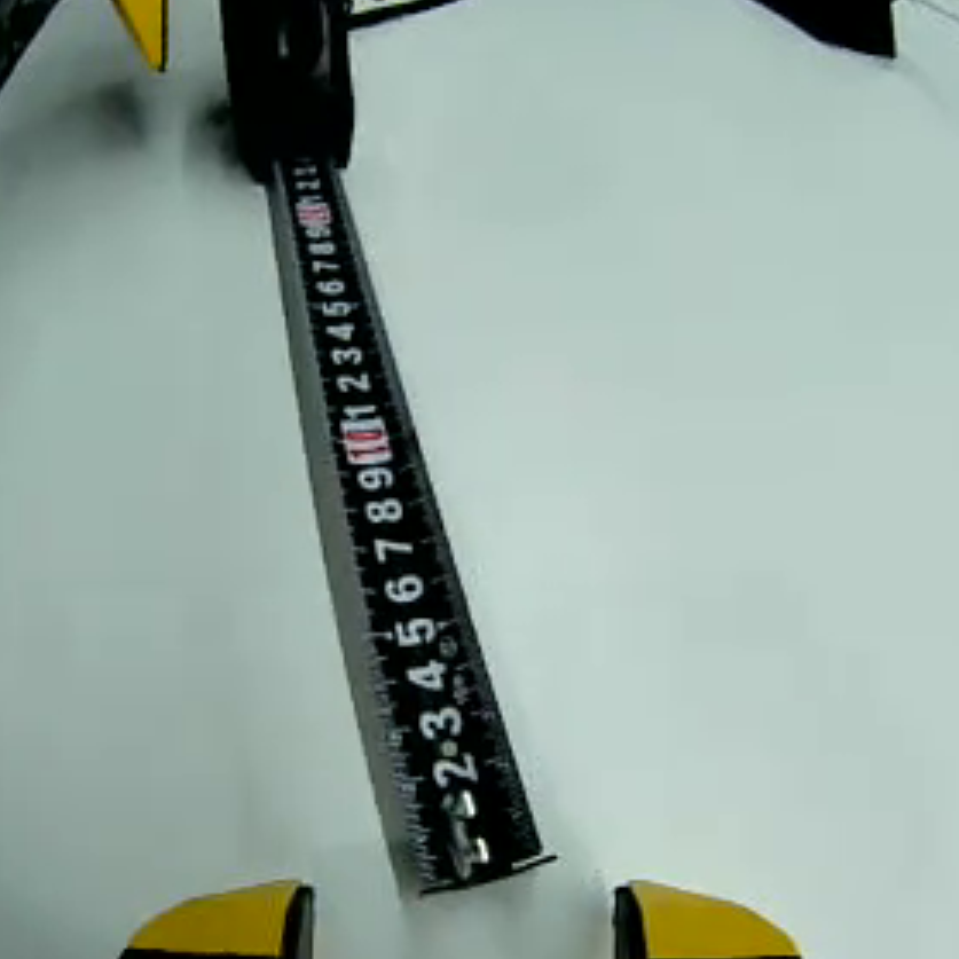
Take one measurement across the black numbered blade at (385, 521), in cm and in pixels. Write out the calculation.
Physical span ≈ 2.7 cm
Edges: (324, 540), (435, 506)
Span in pixels = sqrt((435 - 324)^2 + (540 - 506)^2) = 116 px
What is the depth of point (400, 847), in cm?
13.8
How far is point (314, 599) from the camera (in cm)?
16.4
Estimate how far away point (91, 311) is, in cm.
21.1
